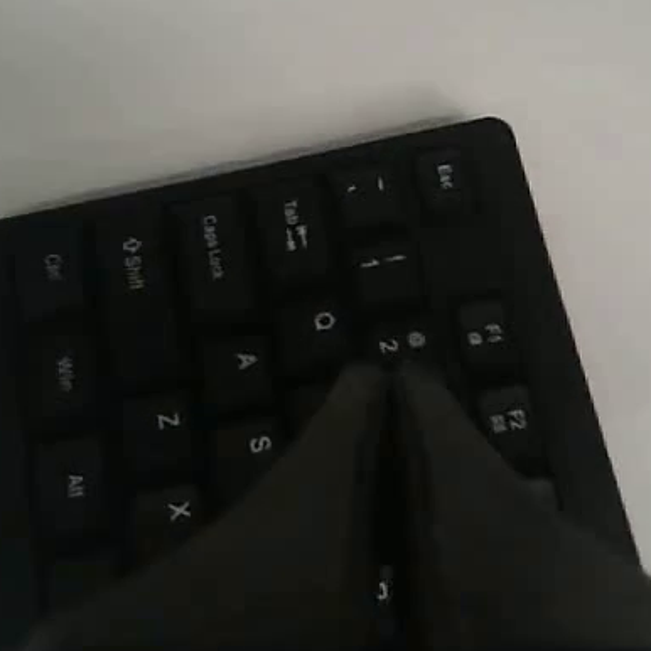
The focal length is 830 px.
Q: How far does the TCP still need to travel forward to reach the level of the keyboard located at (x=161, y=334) in cm? Just the number.
A: 6.7
Q: Where's the keyboard relative to the claw, left or right?
A: left
